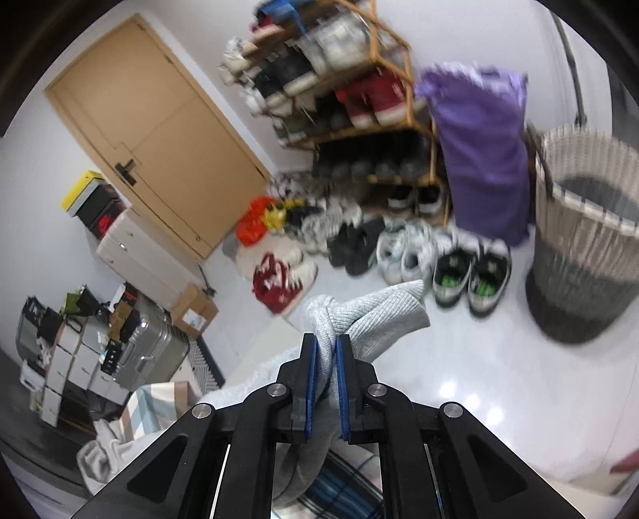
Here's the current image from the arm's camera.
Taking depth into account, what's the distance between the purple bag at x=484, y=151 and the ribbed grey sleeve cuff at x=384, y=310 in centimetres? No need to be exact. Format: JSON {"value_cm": 56}
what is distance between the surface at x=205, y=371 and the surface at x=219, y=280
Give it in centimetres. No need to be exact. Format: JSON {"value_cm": 62}
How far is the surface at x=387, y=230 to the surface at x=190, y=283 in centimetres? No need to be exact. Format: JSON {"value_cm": 107}
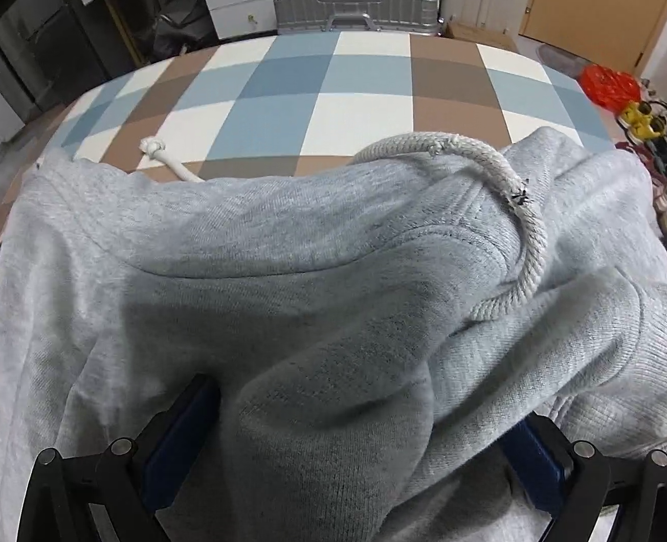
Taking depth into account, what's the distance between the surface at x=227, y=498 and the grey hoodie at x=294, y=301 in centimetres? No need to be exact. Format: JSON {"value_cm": 7}
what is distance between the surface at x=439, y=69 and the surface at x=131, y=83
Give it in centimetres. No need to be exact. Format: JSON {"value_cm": 30}
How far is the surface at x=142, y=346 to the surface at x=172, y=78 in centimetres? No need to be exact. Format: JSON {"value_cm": 25}
